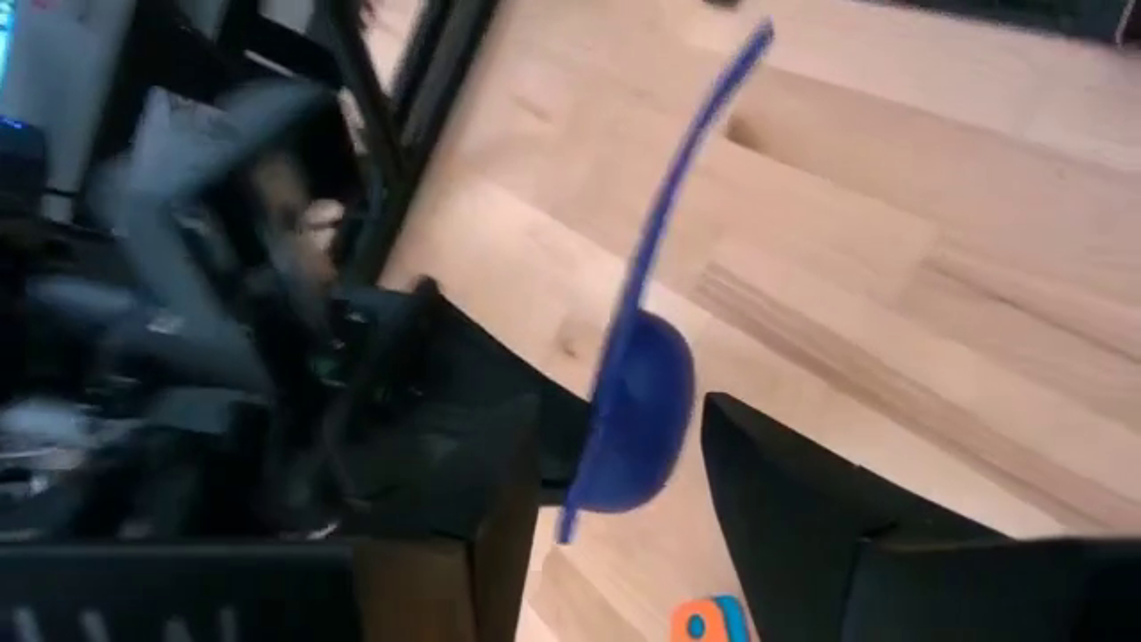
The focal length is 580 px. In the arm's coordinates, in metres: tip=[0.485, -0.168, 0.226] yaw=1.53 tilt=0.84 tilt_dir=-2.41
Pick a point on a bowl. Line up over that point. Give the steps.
Bowl: at (639, 403)
Where the gripper would land: (689, 430)
Offset right in the image: about -0.008 m
Offset up in the image: about 0.006 m
Image right, in the arm's axes = (cos(yaw), sin(yaw)) = (cos(1.53), sin(1.53)) = (0.041, 0.999)
Image up, in the arm's axes = (-sin(yaw), cos(yaw)) = (-0.999, 0.041)
Move = offset right * image right + offset up * image up = -0.008 * (0.041, 0.999) + 0.006 * (-0.999, 0.041) = (-0.006, -0.008) m
Target = tip + move = (0.485, -0.168) + (-0.006, -0.008) = (0.479, -0.176) m
Distance to move = sqrt((-0.006)^2 + (-0.008)^2) = 0.010 m
Lined up to begin with (within 0.02 m)? 0.010 < 0.02, so yes
